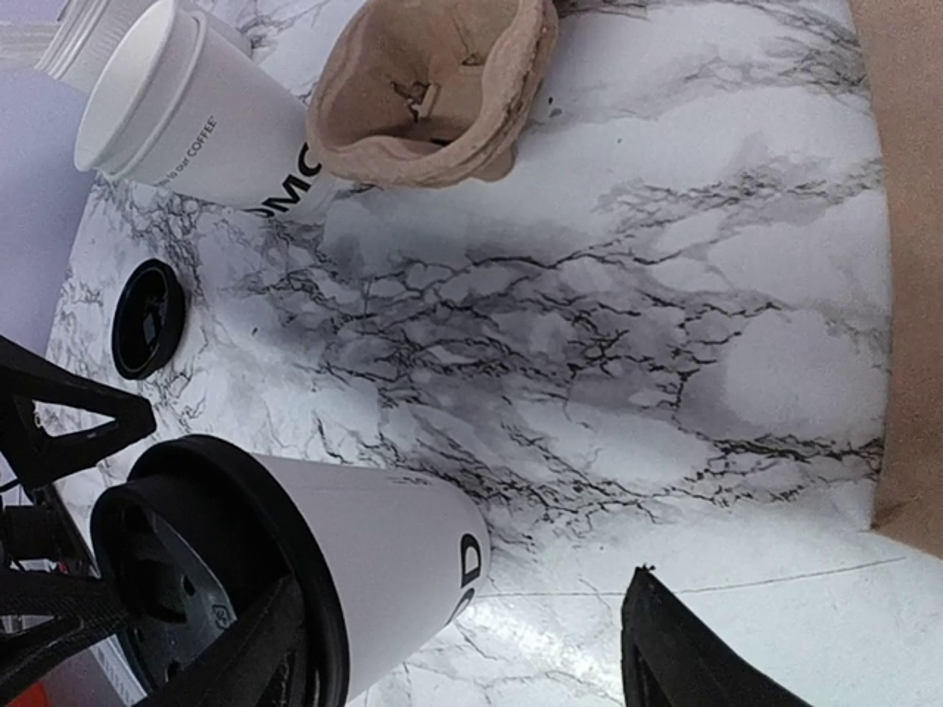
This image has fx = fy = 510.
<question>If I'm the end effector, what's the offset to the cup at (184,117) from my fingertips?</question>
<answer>4.4 inches to the left, 3.8 inches up and 5.4 inches forward, relative to the hand.</answer>
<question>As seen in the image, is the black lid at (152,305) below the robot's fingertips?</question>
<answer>No.</answer>
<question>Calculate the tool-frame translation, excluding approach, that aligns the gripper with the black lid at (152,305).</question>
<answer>The in-plane displacement from the gripper axis to the black lid at (152,305) amounts to 9.4 inches to the left and 1.3 inches down.</answer>
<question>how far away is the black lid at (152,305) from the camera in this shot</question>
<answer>13.6 inches or so.</answer>
